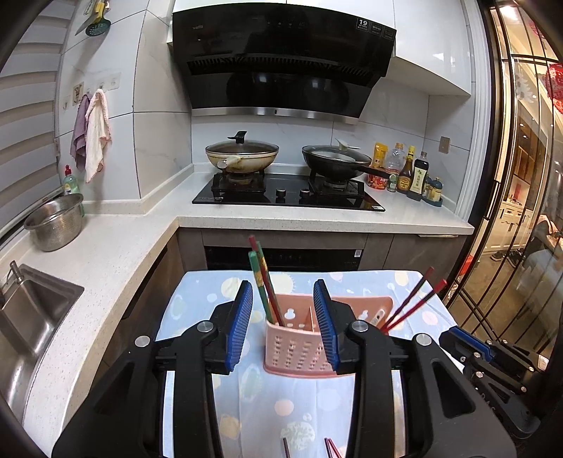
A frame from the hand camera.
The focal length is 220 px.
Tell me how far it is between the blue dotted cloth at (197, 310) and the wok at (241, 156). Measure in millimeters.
Looks like 573 mm.
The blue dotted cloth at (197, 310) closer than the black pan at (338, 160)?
yes
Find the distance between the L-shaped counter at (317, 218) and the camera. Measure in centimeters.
70.6 cm from the camera.
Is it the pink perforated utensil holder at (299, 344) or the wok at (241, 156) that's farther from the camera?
It's the wok.
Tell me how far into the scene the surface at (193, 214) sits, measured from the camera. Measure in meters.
Roughly 0.676 m from the viewpoint.
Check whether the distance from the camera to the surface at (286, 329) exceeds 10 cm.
yes
